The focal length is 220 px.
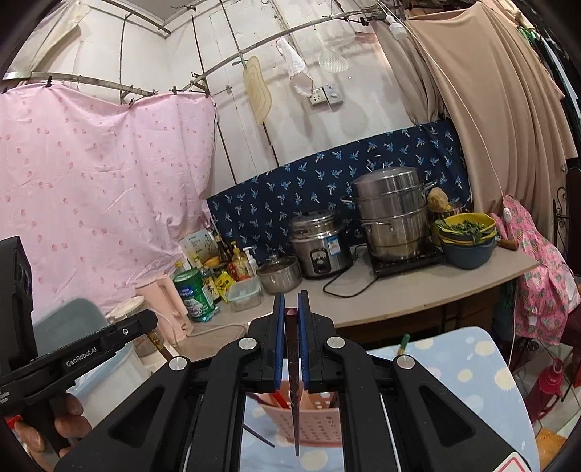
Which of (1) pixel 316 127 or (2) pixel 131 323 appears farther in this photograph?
(1) pixel 316 127

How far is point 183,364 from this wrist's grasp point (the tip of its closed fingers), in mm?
76

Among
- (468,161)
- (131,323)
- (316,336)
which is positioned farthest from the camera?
(468,161)

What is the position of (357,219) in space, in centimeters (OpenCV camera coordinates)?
(33.4, -12.2, 110.8)

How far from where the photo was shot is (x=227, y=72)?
109.3 cm

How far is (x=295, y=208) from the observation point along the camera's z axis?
1.167 m

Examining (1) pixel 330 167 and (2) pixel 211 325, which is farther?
(1) pixel 330 167

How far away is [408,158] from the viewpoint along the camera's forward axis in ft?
3.121

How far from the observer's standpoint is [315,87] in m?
1.038

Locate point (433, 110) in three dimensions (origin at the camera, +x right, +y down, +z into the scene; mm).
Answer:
(725, -684, 829)

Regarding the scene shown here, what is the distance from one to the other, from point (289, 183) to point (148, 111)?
0.871 meters

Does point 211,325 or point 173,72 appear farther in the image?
point 173,72

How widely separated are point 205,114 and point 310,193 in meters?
0.802

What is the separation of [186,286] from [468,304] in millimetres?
1092

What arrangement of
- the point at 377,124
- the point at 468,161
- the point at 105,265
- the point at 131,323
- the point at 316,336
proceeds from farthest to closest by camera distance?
the point at 377,124 > the point at 468,161 > the point at 105,265 > the point at 131,323 > the point at 316,336

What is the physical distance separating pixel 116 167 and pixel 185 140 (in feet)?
1.502

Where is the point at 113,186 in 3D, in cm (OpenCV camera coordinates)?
(-70.9, -22.9, 66.6)

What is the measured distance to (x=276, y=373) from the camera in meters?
0.069

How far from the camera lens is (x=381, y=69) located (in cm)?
92.5

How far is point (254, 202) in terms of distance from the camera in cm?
121.4

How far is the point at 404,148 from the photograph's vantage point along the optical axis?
94.0 centimetres

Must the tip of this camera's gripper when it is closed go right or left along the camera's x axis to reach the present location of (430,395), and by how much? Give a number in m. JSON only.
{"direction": "right", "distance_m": 0.044}

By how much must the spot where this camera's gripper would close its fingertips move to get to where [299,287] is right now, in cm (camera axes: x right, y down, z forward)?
(3.0, 14.6, 81.5)

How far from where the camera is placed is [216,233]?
1342 mm

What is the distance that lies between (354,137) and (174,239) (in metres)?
1.091

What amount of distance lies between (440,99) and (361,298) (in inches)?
41.51

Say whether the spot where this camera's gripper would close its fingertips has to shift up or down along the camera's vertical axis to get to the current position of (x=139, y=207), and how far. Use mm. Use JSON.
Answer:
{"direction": "up", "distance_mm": 193}
